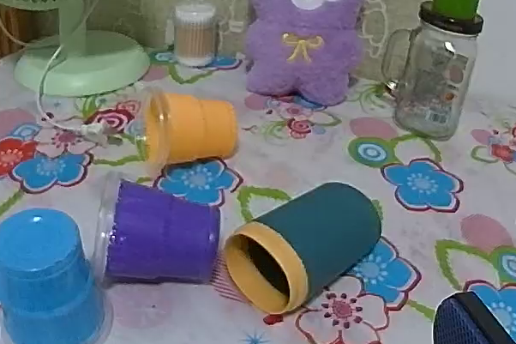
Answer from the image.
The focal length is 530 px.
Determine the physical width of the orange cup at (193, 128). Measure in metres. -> Close to 0.059 m.
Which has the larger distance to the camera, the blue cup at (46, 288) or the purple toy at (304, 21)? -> The more distant is the purple toy.
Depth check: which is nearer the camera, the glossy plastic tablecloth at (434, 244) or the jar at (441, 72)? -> The glossy plastic tablecloth.
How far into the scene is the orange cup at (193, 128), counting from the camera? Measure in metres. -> Estimated at 0.459 m.
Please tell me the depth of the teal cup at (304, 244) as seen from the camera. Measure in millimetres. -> 333 mm.
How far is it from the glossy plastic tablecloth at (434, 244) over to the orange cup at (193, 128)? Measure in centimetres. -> Best guess: 23.1 cm.
